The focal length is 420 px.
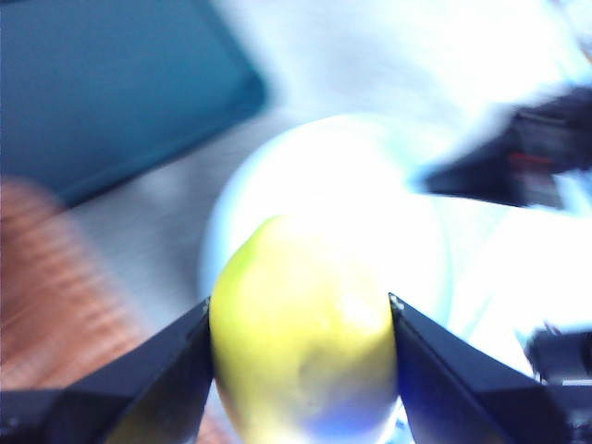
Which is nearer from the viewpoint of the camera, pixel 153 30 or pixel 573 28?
pixel 153 30

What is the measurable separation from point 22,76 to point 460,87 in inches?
20.12

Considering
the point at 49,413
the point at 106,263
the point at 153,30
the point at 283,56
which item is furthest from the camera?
the point at 283,56

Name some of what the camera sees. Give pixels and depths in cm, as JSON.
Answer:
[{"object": "lemon", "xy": [303, 338], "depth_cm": 9.8}]

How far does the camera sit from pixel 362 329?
0.332ft

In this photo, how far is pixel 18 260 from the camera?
0.764ft

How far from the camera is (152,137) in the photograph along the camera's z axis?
1.102 feet

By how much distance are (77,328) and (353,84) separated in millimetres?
374

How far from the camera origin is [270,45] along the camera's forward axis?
43.3cm

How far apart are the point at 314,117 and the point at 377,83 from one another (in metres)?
0.117

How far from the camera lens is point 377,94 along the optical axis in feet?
1.620

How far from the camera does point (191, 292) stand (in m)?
0.315

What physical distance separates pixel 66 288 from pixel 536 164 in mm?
279

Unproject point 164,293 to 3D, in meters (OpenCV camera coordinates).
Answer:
(-0.101, 0.052, 0.306)

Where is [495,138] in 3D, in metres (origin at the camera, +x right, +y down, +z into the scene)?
(0.124, -0.055, 0.273)

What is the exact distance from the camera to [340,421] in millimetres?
102

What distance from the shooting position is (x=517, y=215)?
557 millimetres

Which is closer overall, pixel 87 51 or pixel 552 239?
pixel 87 51
